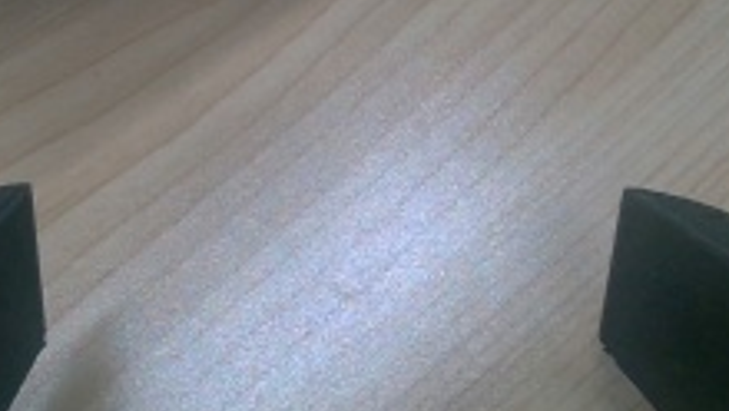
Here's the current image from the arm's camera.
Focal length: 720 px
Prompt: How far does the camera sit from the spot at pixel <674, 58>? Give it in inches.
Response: 6.2 in

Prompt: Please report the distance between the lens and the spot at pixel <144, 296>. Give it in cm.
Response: 12.2 cm

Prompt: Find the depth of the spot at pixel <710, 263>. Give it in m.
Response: 0.081 m

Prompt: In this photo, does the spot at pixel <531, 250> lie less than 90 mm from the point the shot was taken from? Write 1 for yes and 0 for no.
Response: 0

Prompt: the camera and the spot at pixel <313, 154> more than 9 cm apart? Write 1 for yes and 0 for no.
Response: 1

